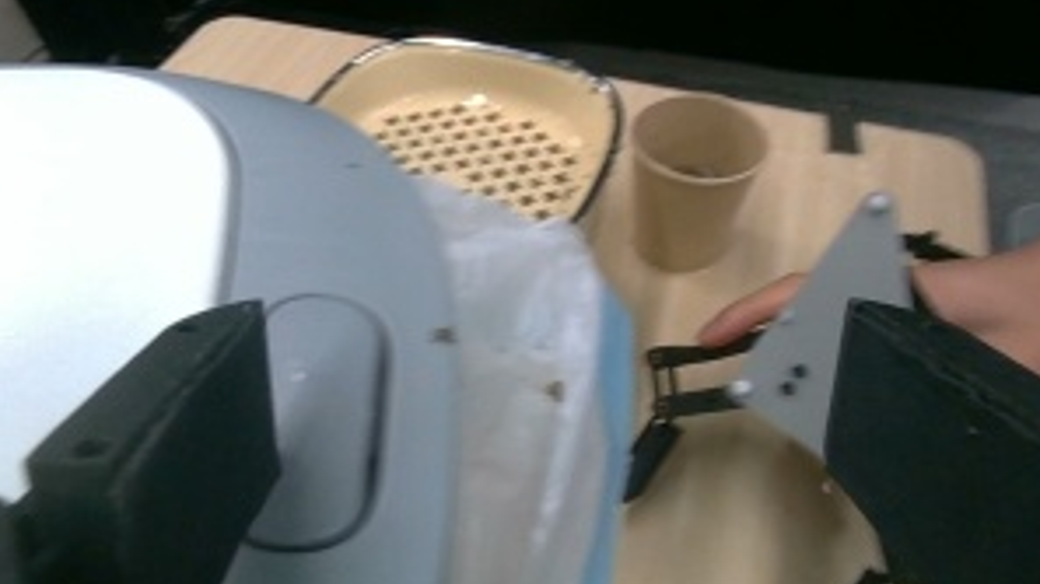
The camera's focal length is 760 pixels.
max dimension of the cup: 9.7 centimetres
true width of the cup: 5.9 centimetres
